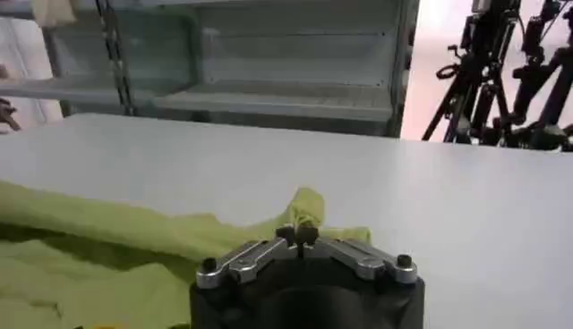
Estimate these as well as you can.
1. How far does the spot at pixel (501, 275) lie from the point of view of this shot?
Approx. 234 millimetres
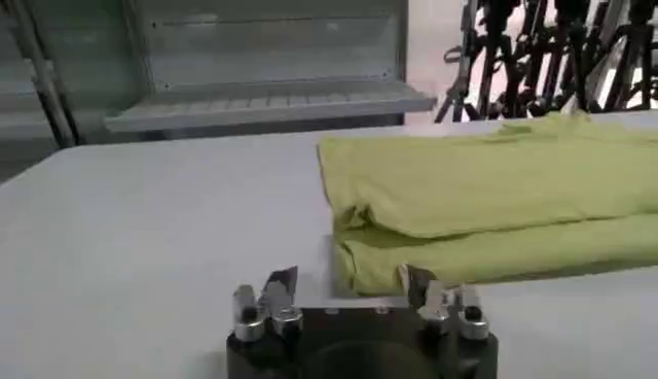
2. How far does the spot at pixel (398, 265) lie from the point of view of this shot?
Approx. 227 millimetres
